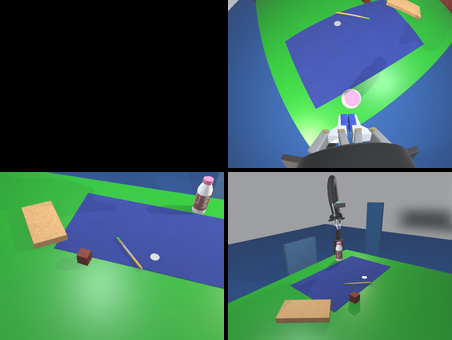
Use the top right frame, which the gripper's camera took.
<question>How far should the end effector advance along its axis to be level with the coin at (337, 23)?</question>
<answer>31cm.</answer>
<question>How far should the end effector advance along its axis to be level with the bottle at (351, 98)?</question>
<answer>8cm.</answer>
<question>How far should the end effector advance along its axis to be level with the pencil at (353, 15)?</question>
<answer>32cm.</answer>
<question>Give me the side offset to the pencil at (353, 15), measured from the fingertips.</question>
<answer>5cm right.</answer>
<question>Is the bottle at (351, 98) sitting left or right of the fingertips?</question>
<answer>Right.</answer>
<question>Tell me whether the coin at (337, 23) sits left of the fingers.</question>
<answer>Yes.</answer>
